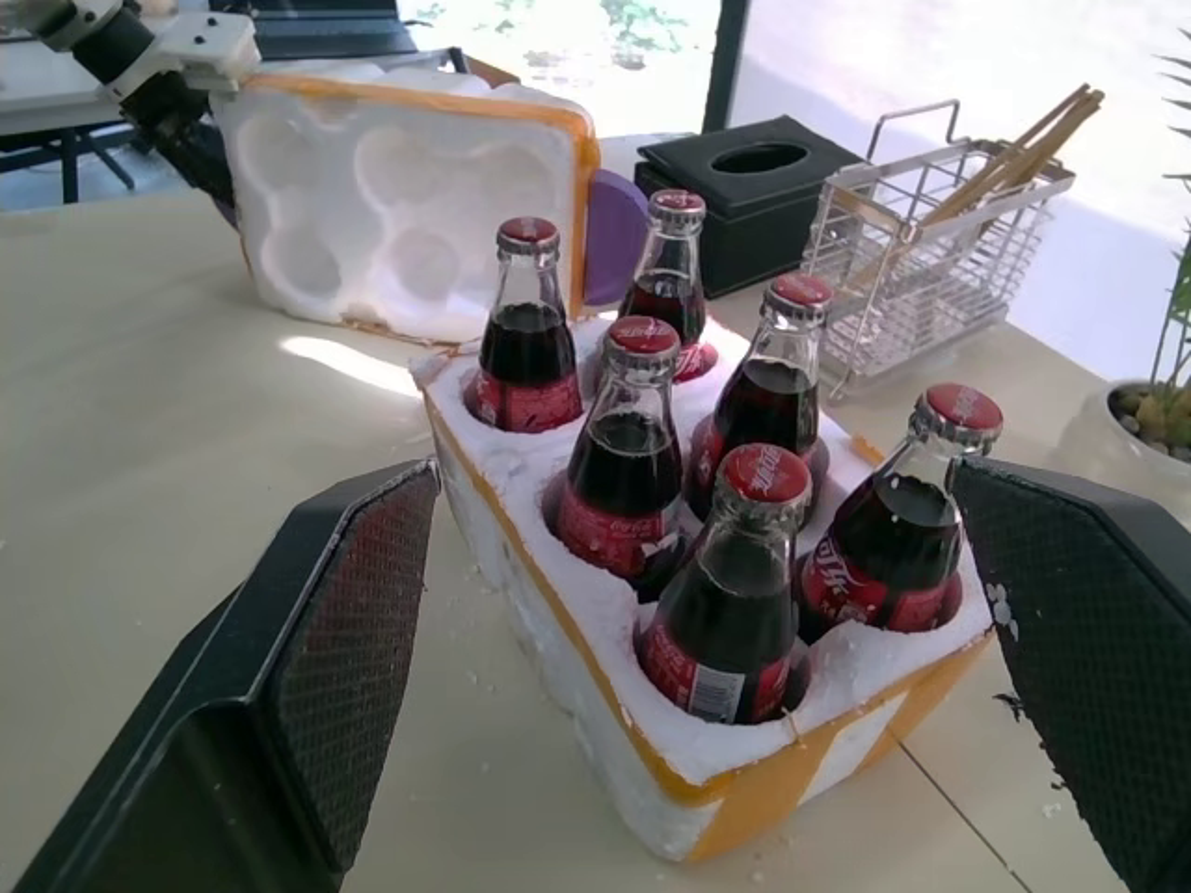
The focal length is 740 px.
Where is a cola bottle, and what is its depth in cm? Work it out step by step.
Position in the image: (883, 562)
Edge pixels: (868, 623), (930, 388)
Size in the image = √((930 − 868)² + (623 − 388)²) = 243 px
Actual size ≈ 9.3 cm
Distance from the camera = focal length × actual size / size in the image = 740 × 9.3 / 243 = 28.3 cm
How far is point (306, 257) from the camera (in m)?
0.523
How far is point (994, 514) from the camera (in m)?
0.090
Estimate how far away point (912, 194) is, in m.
0.573
